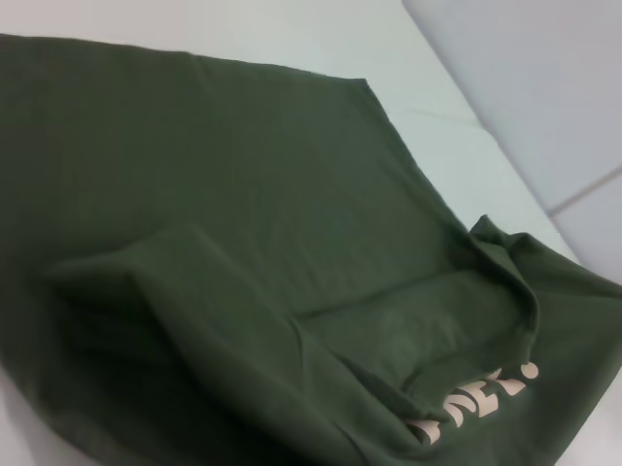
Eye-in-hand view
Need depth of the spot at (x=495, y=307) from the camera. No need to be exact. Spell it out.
fifty-two centimetres
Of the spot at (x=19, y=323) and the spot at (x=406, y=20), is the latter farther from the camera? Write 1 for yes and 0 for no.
1
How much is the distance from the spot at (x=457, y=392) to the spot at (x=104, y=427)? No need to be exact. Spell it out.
twenty-six centimetres
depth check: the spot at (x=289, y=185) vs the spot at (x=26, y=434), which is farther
the spot at (x=289, y=185)
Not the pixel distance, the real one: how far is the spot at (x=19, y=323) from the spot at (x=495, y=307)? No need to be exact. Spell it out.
thirty-nine centimetres
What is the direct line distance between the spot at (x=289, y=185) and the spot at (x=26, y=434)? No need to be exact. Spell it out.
twenty-six centimetres
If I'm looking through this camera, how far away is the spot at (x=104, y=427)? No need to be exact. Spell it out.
twenty-six centimetres
